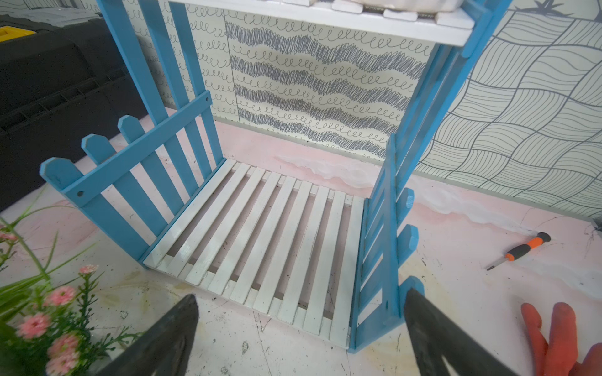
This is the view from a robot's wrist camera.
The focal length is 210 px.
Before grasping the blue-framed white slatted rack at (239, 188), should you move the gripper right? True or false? false
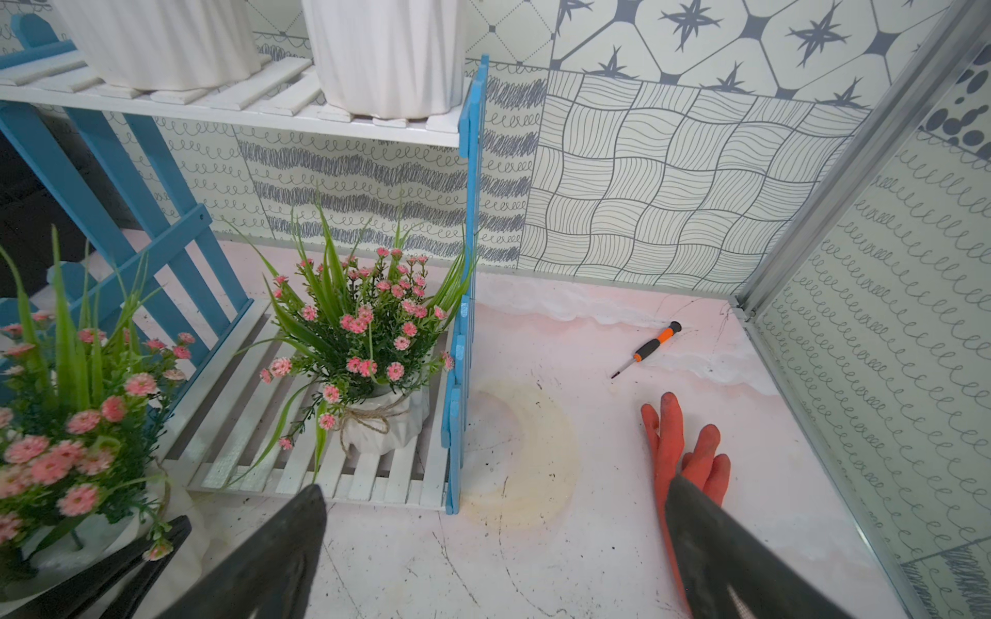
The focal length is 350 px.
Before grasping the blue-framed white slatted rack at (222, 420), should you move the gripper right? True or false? false
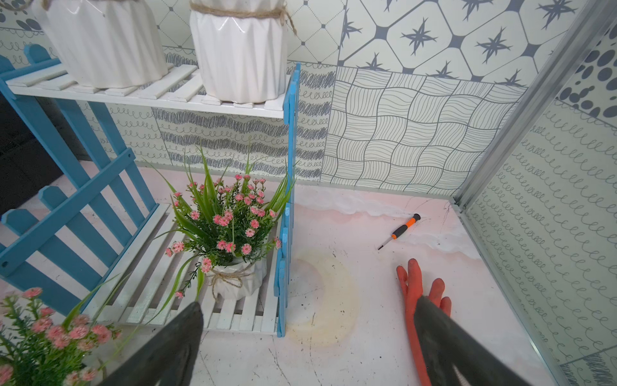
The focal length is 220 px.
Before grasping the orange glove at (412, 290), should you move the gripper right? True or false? true
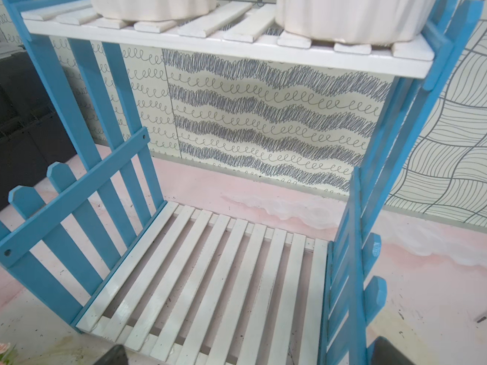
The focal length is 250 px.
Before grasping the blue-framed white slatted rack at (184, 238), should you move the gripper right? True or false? false
